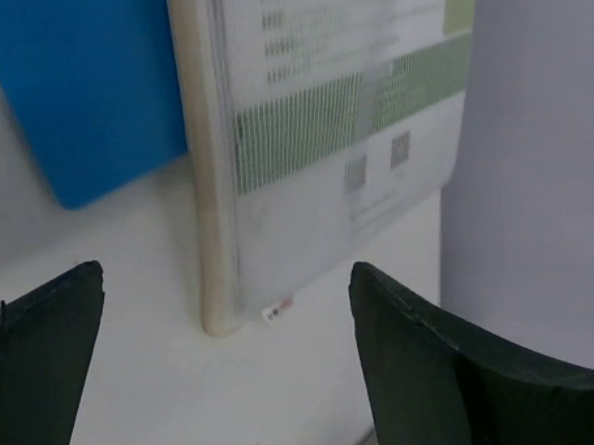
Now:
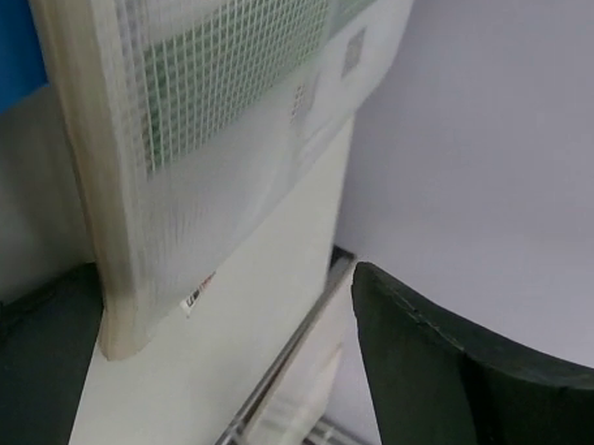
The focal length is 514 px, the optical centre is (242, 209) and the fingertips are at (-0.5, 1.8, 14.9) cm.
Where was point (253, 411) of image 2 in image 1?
out of view
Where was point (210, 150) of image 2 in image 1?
[279, 189]
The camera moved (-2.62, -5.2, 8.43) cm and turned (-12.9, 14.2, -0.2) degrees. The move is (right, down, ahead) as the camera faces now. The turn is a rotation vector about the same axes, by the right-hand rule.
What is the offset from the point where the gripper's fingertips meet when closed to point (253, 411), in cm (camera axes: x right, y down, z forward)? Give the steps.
Same point in image 1: out of view, so can't triangulate
Estimated depth: about 35.1 cm
Right of the camera = (x - centre x) * depth / focal length = (253 - 242) * 35.1 / 514 = 0.8 cm
Down from the camera = (y - centre y) * depth / focal length = (411 - 209) * 35.1 / 514 = 13.8 cm
From the fingertips = (right, down, depth) - fingertips = (0.8, 13.8, 35.1) - (-0.5, 1.8, 14.9) = (1.3, 12.0, 20.2) cm
Between the fingers? no
